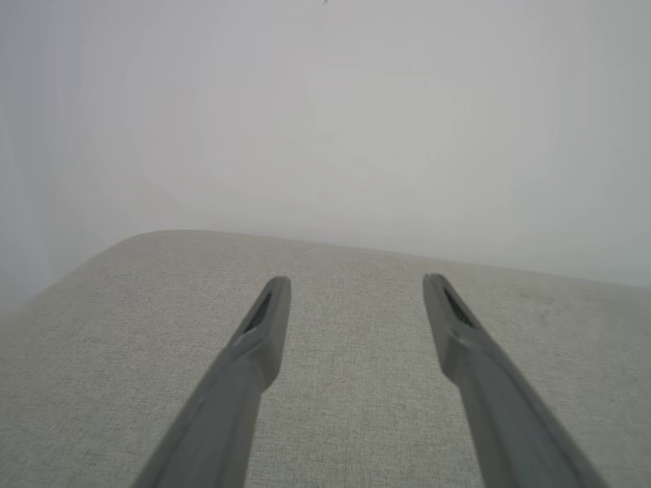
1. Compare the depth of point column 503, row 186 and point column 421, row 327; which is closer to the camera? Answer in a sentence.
The closer one is point column 421, row 327.
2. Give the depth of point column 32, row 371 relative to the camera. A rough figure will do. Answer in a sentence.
The depth is 0.27 meters.
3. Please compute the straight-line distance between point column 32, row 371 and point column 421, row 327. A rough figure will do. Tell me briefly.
About 0.32 meters, straight-line.
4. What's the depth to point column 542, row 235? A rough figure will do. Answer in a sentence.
It's 0.63 meters away.
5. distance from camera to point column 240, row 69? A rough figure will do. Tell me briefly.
Roughly 0.52 meters.
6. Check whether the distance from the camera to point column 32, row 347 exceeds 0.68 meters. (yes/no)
No
